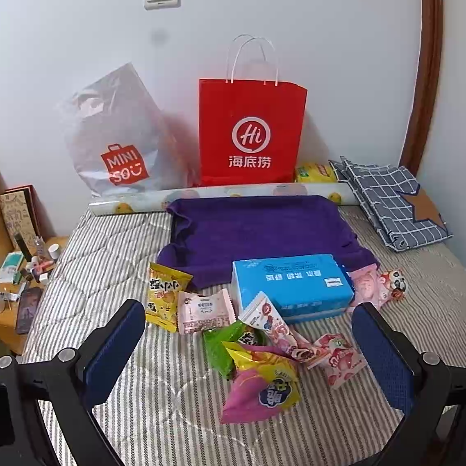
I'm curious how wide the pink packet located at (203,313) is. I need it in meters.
0.043

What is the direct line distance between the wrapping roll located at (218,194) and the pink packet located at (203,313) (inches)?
11.7

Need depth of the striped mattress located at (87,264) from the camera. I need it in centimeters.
39.1

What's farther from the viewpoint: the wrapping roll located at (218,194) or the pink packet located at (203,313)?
wrapping roll

